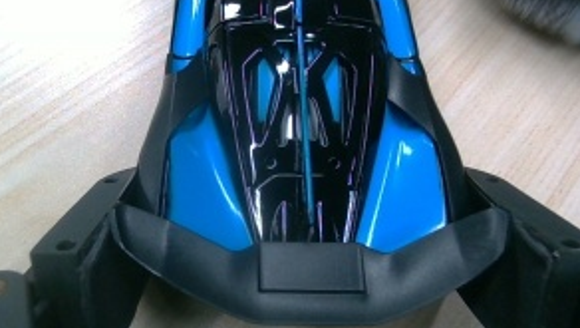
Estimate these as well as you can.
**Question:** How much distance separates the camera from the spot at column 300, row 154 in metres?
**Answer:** Roughly 0.077 meters.

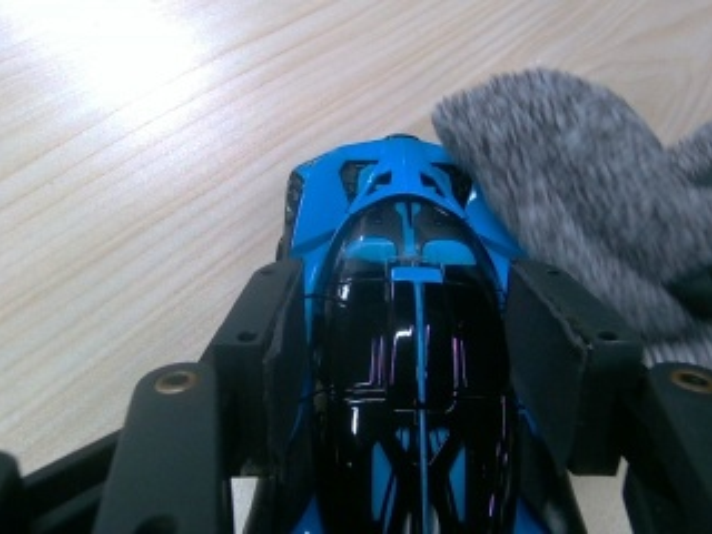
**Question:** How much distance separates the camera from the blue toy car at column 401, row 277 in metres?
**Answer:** Roughly 0.094 meters.

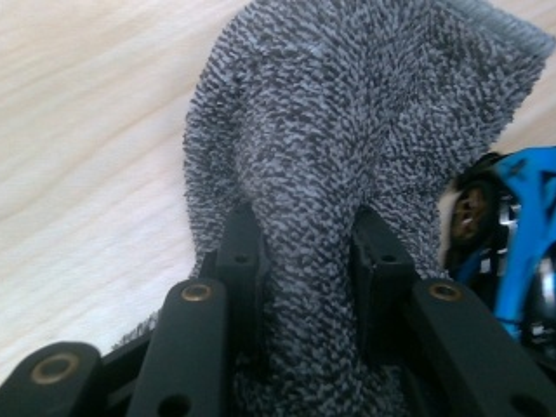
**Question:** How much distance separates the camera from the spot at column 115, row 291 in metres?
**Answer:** Roughly 0.113 meters.

